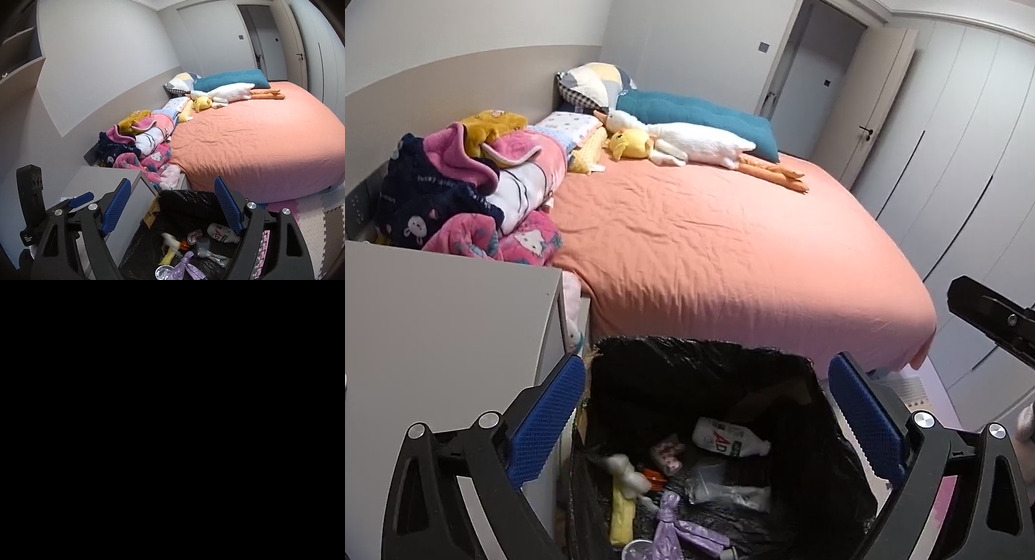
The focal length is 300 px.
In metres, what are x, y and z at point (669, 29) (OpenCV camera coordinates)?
(-0.218, -2.149, 1.906)

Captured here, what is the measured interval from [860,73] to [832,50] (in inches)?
53.56

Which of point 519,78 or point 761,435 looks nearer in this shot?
point 761,435

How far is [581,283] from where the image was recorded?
27.56 inches

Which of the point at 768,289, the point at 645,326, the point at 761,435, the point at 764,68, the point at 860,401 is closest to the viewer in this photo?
the point at 860,401

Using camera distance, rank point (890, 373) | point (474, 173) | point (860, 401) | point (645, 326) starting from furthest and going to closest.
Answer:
point (890, 373), point (645, 326), point (474, 173), point (860, 401)

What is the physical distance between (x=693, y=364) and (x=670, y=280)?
0.403 meters

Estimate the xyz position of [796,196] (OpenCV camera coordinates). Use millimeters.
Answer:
(531, -423, 1403)

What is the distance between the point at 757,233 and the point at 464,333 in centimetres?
96.8

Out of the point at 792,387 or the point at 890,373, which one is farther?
the point at 890,373

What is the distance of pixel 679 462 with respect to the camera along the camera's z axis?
0.435 meters

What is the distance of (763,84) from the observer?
2320mm

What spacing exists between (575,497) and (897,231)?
7.761 ft

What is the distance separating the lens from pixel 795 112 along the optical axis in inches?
135.30

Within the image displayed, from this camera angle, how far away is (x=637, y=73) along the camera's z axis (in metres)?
2.150

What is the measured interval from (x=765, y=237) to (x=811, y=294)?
272mm

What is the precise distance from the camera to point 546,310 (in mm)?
275

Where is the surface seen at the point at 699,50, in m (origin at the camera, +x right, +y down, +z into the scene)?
(0.050, -2.006, 2.066)

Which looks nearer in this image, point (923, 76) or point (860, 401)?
point (860, 401)

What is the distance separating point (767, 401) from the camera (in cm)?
46.0

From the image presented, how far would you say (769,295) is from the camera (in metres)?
0.845

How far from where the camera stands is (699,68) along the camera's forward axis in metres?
2.185

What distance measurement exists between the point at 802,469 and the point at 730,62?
2.873 metres
